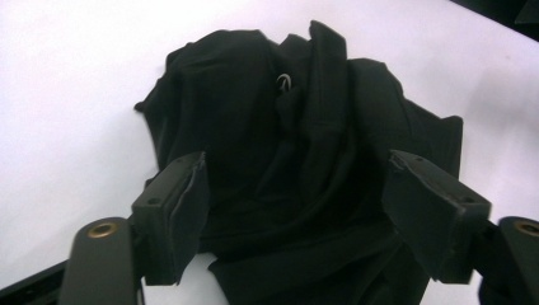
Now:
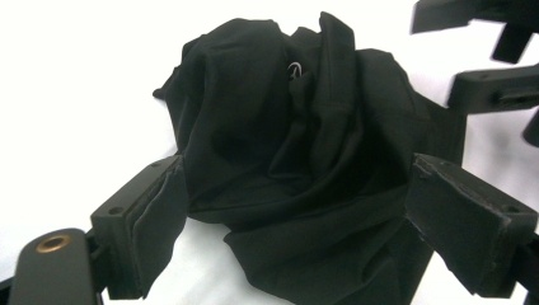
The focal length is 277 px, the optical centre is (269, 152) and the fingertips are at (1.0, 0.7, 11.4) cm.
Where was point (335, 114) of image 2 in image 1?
[325, 134]
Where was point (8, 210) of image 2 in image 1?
out of view
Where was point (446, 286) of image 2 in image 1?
out of view
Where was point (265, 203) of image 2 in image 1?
[249, 233]
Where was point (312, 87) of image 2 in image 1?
[300, 104]
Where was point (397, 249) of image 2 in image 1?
[391, 278]
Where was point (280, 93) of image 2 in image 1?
[266, 111]
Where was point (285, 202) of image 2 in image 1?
[273, 232]
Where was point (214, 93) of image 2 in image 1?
[193, 115]
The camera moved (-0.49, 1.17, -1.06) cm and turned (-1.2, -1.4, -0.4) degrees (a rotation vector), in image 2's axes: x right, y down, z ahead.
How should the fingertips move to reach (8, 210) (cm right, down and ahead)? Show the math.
In image 1: out of view, so can't triangulate
Depth: about 15.3 cm
Right of the camera: about -14.6 cm
Down from the camera: about 3.2 cm
From the fingertips = (right, down, depth) - fingertips = (-14.6, 3.2, 15.3) - (1.0, 0.7, 11.4) = (-15.6, 2.5, 3.9) cm
Would the fingertips close on that exact spot? no
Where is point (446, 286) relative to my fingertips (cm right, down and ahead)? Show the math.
In image 1: out of view, so can't triangulate
Depth: about 16.9 cm
Right of the camera: about 10.9 cm
Down from the camera: about 8.3 cm
From the fingertips = (right, down, depth) - fingertips = (10.9, 8.3, 16.9) - (1.0, 0.7, 11.4) = (9.9, 7.6, 5.5) cm
Would the fingertips close on that exact spot? no
